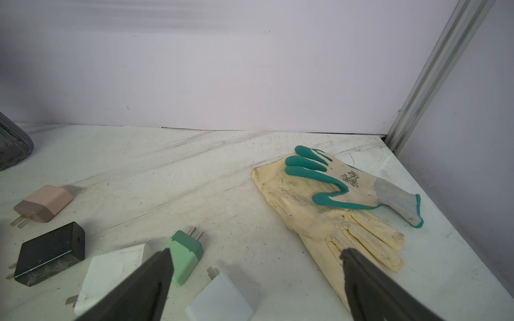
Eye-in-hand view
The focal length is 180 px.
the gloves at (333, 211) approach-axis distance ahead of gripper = 16.6 cm
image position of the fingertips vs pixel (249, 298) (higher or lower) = Higher
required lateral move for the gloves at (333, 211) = Right
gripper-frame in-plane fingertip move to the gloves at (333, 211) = Right 12.9 cm / down 12.0 cm
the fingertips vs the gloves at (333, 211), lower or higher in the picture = Lower
